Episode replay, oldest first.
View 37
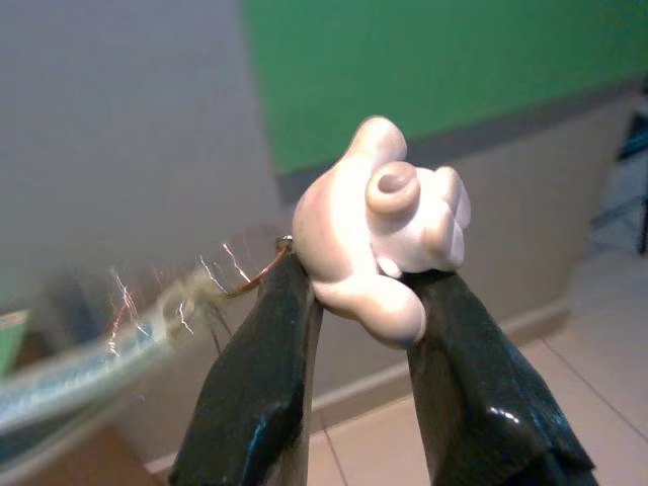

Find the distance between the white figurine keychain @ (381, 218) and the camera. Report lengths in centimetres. 7.8
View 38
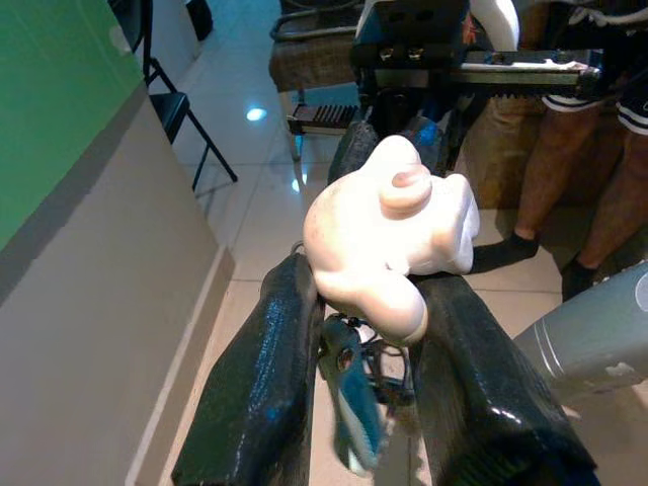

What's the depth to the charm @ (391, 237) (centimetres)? 8.2
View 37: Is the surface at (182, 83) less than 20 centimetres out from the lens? No
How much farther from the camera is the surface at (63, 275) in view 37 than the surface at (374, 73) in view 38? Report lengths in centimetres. 34.3
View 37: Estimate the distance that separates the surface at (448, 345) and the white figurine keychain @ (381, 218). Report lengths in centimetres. 2.6
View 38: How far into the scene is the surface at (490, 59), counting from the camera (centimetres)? 13.7
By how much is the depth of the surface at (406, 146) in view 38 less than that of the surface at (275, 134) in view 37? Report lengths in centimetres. 38.5
